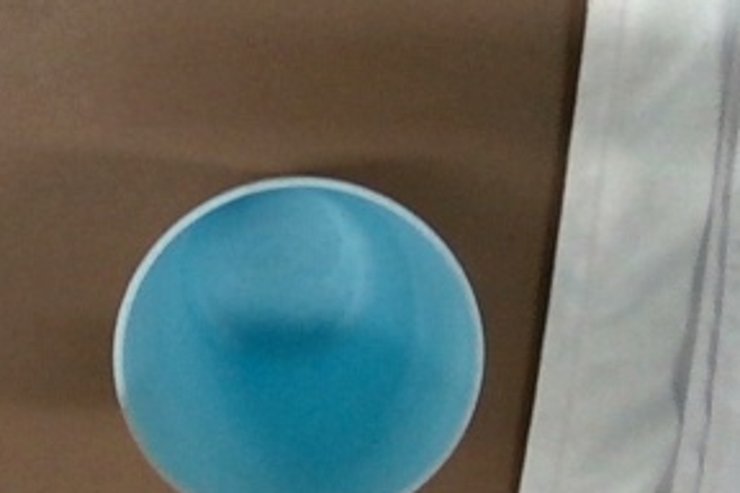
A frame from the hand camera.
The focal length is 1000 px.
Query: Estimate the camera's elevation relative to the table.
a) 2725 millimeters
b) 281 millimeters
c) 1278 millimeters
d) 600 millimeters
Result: b
